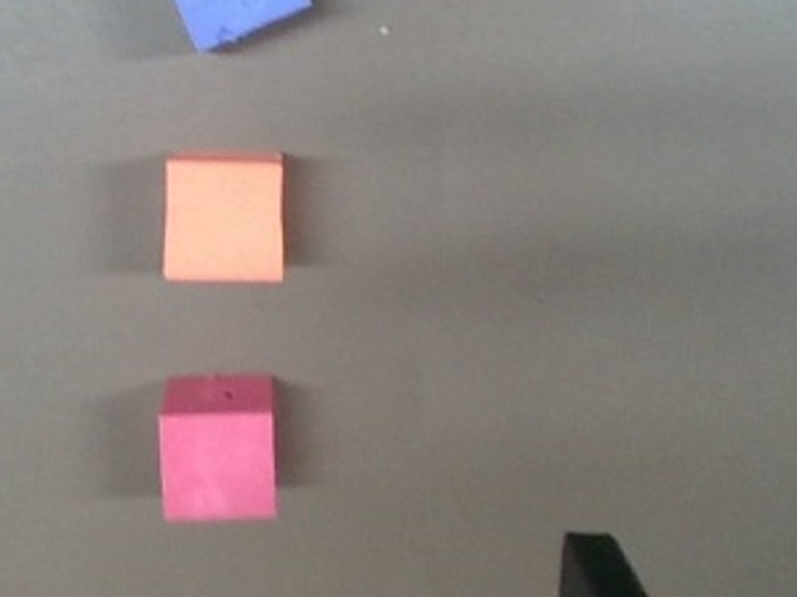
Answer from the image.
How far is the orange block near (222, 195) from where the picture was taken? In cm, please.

52.1 centimetres, roughly.

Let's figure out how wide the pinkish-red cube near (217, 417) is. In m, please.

Maybe 0.059 metres.

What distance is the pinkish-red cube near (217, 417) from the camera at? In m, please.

Depth: 0.543 metres.

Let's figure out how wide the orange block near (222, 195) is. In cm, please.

Maybe 5.8 centimetres.

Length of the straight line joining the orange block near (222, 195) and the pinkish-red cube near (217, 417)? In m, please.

Best guess: 0.118 metres.

